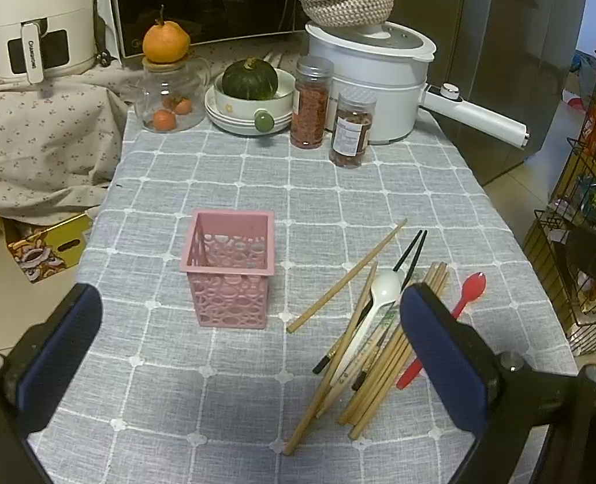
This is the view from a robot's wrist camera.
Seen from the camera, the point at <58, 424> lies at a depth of 24.2 cm.
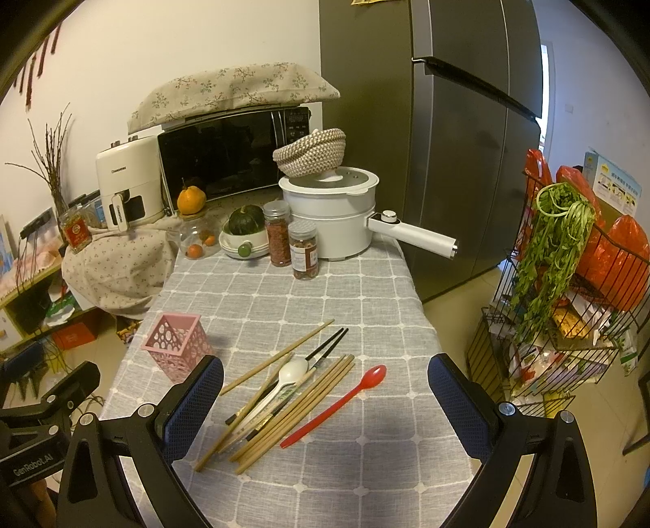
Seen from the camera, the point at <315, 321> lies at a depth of 44.6 cm.
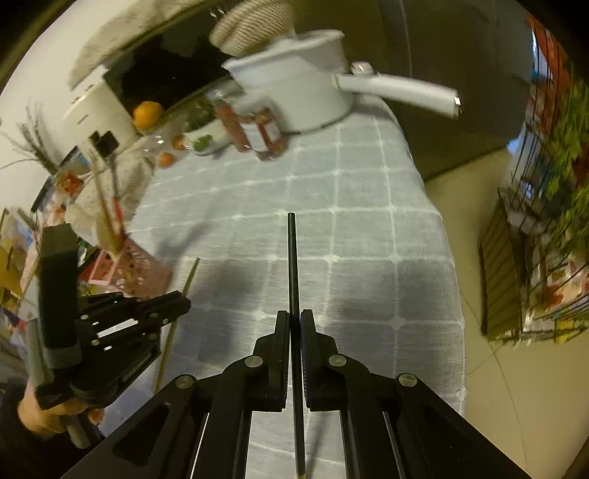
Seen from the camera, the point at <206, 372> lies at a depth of 22.0 cm.
